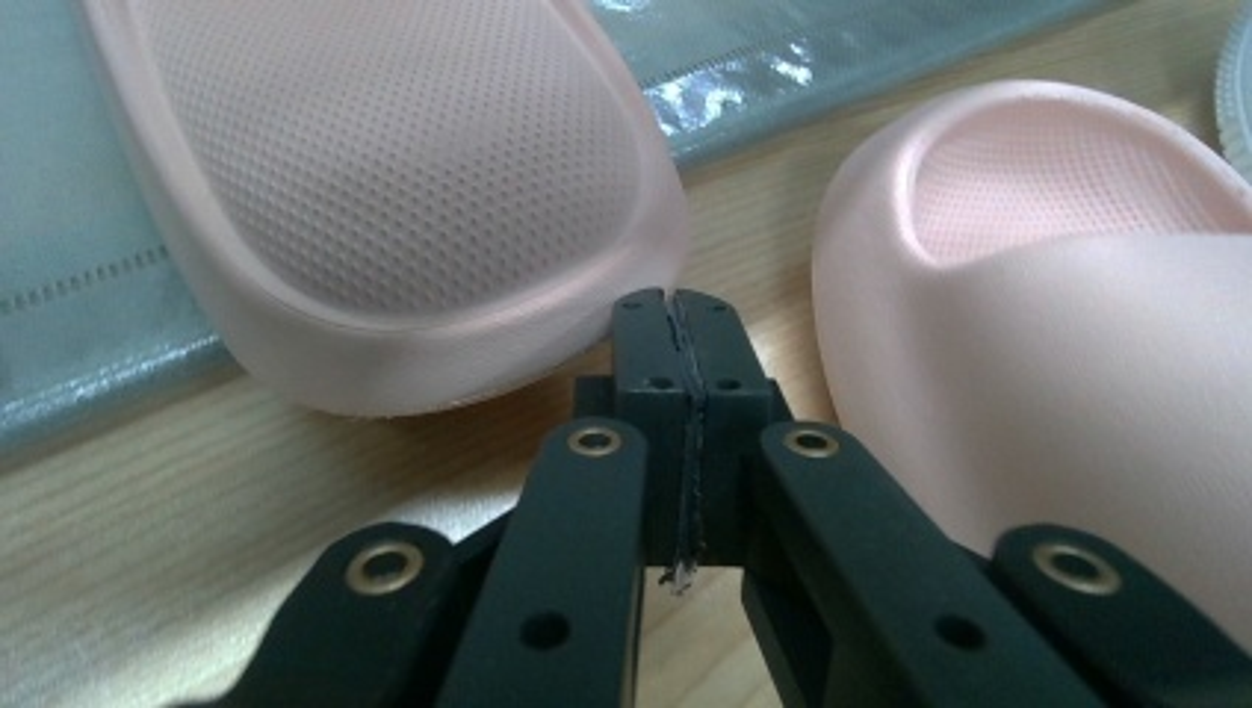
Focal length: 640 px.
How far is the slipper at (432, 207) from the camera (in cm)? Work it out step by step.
Real span: about 8.6 cm
Edges: (152, 207), (683, 207)
Span in the image = 683 - 152 = 531 px
Distance from the camera = focal length * real span / span in the image = 640 * 8.6 / 531 = 10.4 cm
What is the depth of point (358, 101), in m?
0.10
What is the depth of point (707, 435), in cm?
8.2
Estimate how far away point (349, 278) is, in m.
0.10
